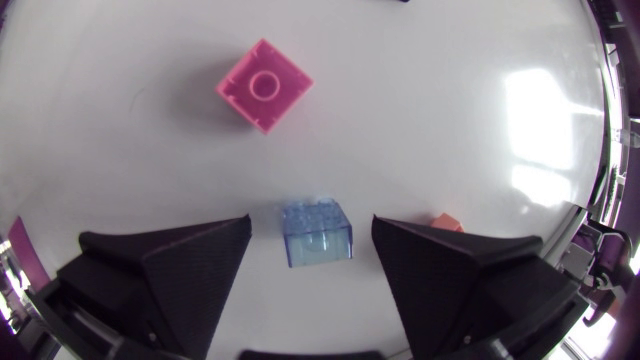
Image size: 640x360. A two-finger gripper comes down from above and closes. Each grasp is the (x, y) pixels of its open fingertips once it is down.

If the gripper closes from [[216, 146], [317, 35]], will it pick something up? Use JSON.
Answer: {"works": true}

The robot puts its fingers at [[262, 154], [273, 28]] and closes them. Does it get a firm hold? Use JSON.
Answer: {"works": true}

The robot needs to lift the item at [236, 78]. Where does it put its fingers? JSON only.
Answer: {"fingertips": [[228, 57], [307, 125]]}

